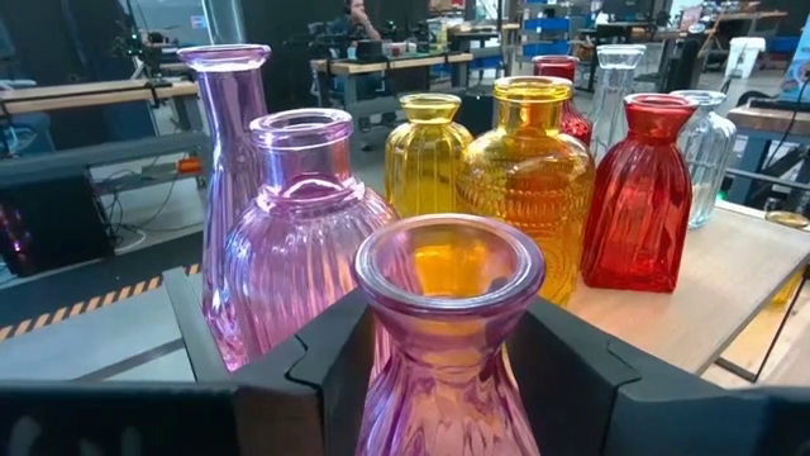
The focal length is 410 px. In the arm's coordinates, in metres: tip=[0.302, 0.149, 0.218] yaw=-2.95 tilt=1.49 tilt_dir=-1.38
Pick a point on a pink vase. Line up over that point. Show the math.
Pink vase: at (446, 332)
Spot straight below the gripper: (445, 303)
Gap right in the picture: about -0.002 m
Gap up in the picture: about -0.032 m
Picture right, in the arm's axes = (cos(yaw), sin(yaw)) = (cos(-2.95), sin(-2.95)) = (-0.982, -0.190)
Picture up, in the arm's axes = (-sin(yaw), cos(yaw)) = (0.190, -0.982)
Move = gap right * picture right + gap up * picture up = -0.002 * (-0.982, -0.190) + (-0.032) * (0.190, -0.982) = (-0.004, 0.032) m
New position = tip + move = (0.302, 0.149) + (-0.004, 0.032) = (0.298, 0.181) m
Distance to move = sqrt((-0.004)^2 + 0.032^2) = 0.032 m
Lined up before the move (within 0.02 m)? 0.032 >= 0.02, so no
